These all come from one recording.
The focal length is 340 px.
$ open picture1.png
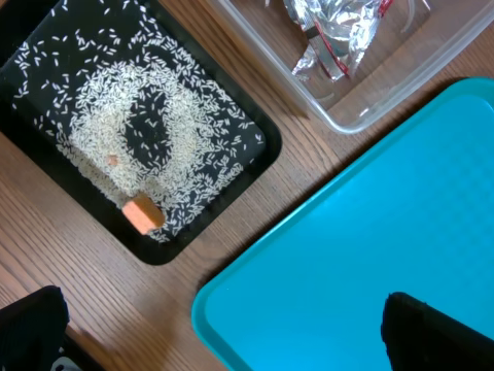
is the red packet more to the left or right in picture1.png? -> right
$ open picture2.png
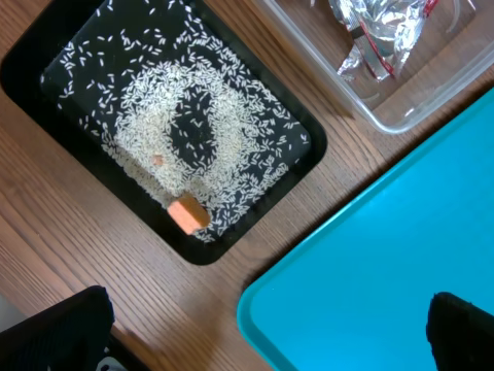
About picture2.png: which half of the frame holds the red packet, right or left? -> right
